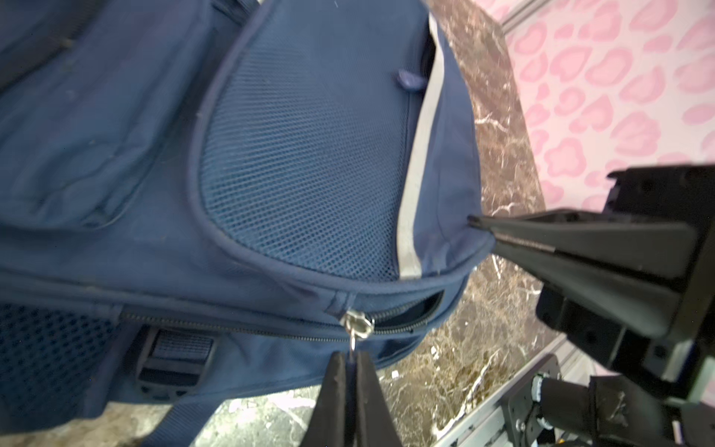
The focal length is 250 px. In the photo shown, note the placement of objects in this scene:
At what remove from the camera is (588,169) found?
582mm

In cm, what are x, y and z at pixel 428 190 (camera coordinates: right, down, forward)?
(4.5, -1.7, 14.0)

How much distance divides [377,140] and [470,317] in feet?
1.009

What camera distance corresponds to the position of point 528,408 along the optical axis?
367 millimetres

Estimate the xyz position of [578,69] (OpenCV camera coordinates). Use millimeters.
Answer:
(546, -342, 592)

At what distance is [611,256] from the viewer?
10.6 cm

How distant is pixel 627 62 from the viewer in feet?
1.739

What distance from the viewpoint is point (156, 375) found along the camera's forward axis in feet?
0.401

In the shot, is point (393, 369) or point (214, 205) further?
point (393, 369)

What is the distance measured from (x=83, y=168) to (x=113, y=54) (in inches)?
1.77

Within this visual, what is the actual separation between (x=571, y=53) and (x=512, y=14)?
0.595ft

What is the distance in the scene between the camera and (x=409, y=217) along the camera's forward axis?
122mm

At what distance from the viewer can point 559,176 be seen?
0.626 m

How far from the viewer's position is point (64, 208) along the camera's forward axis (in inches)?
3.22

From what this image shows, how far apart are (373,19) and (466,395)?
0.383 metres

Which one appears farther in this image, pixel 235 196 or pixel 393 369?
pixel 393 369

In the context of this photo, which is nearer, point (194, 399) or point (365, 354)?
point (365, 354)

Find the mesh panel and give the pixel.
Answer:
(301,154)
